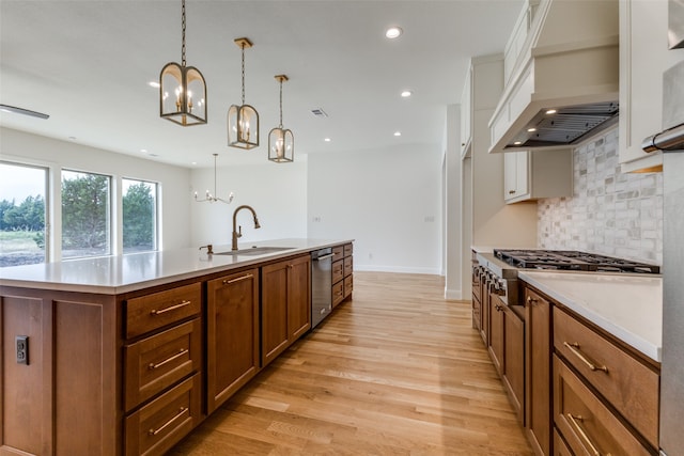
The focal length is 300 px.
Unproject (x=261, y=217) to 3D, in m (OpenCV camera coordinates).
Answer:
(-2.30, -0.30, 8.67)

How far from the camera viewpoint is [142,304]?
124cm

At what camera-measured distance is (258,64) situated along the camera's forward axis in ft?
10.5

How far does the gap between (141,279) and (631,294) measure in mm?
1828

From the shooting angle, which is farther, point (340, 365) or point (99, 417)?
point (340, 365)

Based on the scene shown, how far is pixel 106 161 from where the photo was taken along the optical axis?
686 cm

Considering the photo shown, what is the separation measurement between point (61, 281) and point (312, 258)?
1900 millimetres

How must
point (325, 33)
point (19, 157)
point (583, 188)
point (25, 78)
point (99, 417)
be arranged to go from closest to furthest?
point (99, 417)
point (583, 188)
point (325, 33)
point (25, 78)
point (19, 157)

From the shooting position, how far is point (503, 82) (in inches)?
124

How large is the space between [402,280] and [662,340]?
5307 mm

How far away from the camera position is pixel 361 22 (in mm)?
2566

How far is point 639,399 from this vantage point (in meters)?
0.70

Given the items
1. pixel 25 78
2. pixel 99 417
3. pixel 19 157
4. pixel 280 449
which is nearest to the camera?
pixel 99 417

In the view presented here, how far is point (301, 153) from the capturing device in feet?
24.5

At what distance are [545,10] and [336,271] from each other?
114 inches

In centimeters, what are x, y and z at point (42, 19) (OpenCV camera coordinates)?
(-243, -169, 247)

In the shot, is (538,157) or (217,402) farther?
(538,157)

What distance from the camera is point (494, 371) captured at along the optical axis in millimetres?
2271

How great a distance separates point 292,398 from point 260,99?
3.64 metres

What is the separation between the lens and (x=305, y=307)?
9.25 ft

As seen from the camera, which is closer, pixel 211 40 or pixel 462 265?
pixel 211 40

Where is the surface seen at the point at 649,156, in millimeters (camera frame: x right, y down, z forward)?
(1010, -235, 1002)

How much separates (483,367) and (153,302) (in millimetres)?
2263
